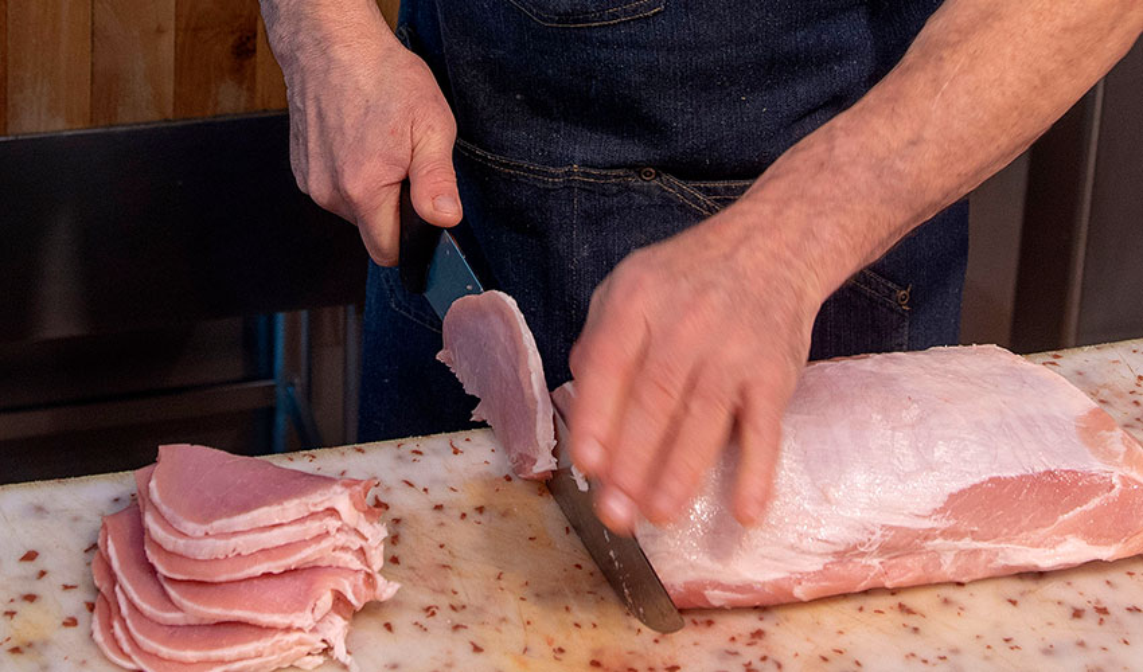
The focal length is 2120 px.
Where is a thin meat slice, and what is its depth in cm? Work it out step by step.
Position in the image: (237, 594)
Opposite edges: (113, 567), (387, 597)
Size in pixels = √((387 - 113)² + (597 - 567)²) = 276 px
Physical size ≈ 12.9 cm
Depth = focal length · physical size / size in pixels = 2120 · 12.9 / 276 = 99.1 cm
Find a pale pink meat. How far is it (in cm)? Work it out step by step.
Position in the image: (269, 559)
Opposite edges: (153, 565), (379, 551)
Size in pixels = √((379 - 153)² + (565 - 551)²) = 226 px
Physical size ≈ 10.7 cm
Depth = focal length · physical size / size in pixels = 2120 · 10.7 / 226 = 100.4 cm
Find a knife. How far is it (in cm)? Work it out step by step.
Position in the image: (605, 549)
Opposite edges: (404, 186), (666, 629)
Size in pixels = √((666 - 404)² + (629 - 186)²) = 515 px
Physical size ≈ 26.2 cm
Depth = focal length · physical size / size in pixels = 2120 · 26.2 / 515 = 107.9 cm
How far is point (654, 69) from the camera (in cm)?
117.9
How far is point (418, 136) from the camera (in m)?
1.16
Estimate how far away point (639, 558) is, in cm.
101.2
